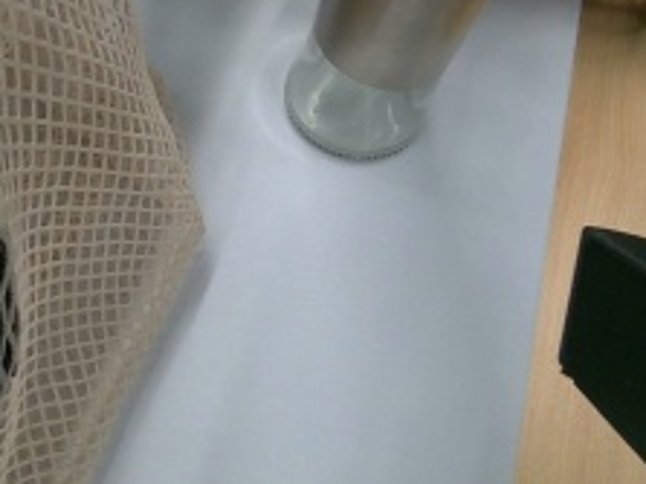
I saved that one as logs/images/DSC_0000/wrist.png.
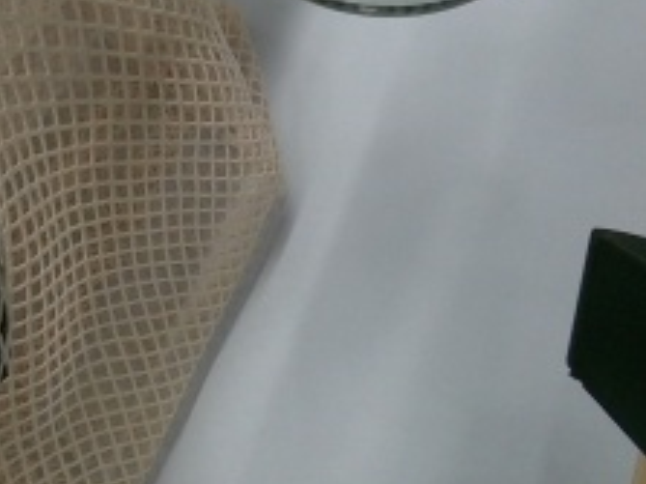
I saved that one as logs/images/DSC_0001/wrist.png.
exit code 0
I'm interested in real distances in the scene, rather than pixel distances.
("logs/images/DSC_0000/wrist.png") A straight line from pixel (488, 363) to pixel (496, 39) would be 166 mm long.
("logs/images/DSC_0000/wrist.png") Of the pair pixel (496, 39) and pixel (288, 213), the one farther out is pixel (496, 39).
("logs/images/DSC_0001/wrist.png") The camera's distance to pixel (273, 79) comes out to 252 mm.
